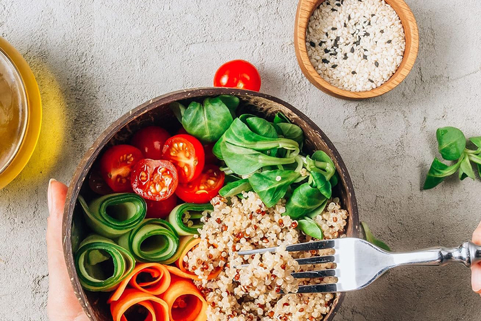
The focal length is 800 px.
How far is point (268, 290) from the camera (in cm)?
38.8
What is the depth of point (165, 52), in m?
0.465
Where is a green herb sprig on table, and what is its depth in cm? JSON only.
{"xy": [463, 157], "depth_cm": 47.4}
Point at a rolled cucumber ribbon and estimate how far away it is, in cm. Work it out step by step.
Location: (114, 213)
Opposite edges: (84, 217), (147, 210)
Span in the image = √((147 − 84)² + (217 − 210)²) = 63 px
True span ≈ 3.0 cm
Depth = focal length × true span / span in the image = 800 × 3.0 / 63 = 38.1 cm
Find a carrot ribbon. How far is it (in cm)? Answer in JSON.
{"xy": [140, 315], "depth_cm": 41.7}
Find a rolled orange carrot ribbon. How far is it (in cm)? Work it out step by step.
Location: (145, 281)
Opposite edges: (107, 301), (173, 266)
Span in the image = √((173 − 107)² + (301 − 266)²) = 75 px
True span ≈ 3.6 cm
Depth = focal length × true span / span in the image = 800 × 3.6 / 75 = 38.4 cm
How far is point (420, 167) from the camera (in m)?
0.481
